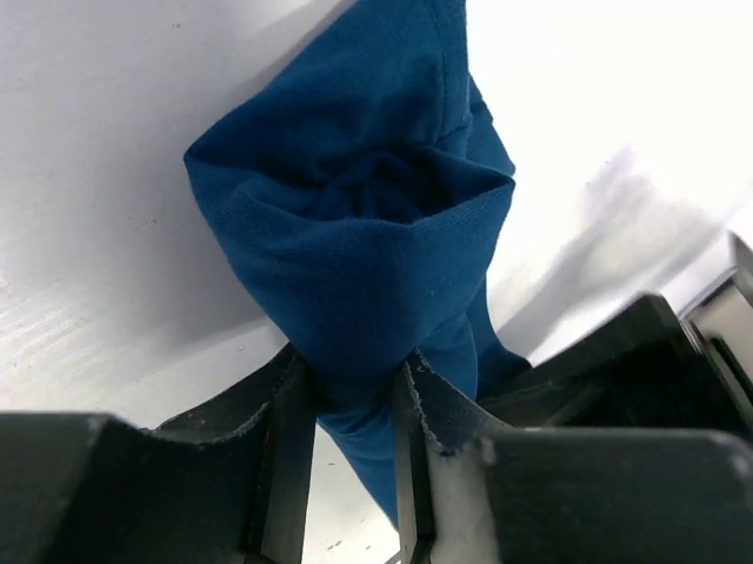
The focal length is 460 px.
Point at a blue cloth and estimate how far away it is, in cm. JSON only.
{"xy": [354, 187], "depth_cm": 14.0}
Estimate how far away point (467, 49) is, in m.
0.129
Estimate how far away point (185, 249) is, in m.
0.125
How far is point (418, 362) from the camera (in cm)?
11.3
